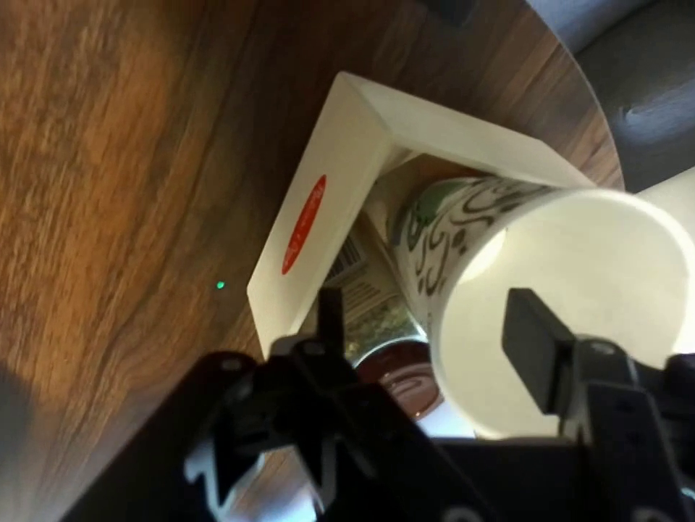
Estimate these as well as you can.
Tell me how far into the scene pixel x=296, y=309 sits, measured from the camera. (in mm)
Approx. 242 millimeters.
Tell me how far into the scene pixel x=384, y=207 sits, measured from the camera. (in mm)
Approx. 263 millimeters.
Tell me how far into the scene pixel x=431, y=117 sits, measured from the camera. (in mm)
Approx. 237 millimeters.
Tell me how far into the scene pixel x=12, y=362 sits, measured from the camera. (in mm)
Approx. 282 millimeters.
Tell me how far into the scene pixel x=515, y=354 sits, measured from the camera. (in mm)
Approx. 159 millimeters.
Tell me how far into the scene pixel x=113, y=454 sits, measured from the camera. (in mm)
Approx. 361 millimeters.
